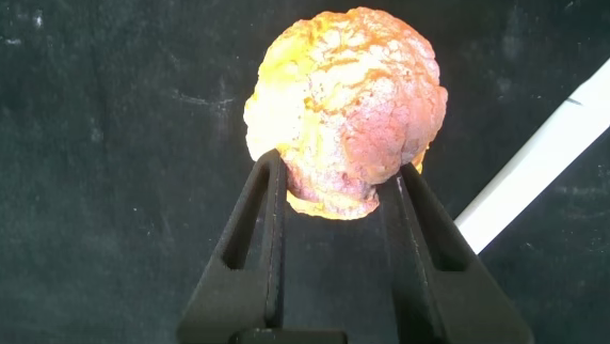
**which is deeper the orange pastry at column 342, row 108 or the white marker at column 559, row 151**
It would be the white marker.

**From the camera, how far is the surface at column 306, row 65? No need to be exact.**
Somewhere near 107 mm.

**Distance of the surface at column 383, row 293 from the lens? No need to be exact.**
Its depth is about 191 mm.

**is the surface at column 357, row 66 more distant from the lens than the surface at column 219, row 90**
no

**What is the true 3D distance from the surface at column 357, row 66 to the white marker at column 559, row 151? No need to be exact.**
Estimated: 99 mm.

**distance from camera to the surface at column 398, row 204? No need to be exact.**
Around 99 mm.

